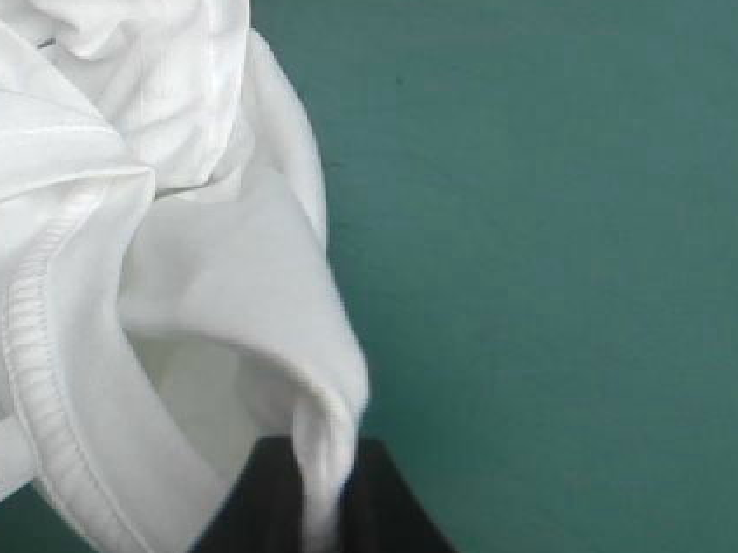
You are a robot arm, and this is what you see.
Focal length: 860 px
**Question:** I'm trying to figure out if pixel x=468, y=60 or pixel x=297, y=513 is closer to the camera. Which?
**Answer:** pixel x=297, y=513

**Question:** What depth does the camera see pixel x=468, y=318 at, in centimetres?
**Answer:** 29.7 centimetres

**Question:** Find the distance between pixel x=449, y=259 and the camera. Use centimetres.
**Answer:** 29.9 centimetres

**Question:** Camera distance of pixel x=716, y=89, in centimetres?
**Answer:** 30.6 centimetres

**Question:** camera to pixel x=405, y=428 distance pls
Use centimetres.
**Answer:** 29.4 centimetres

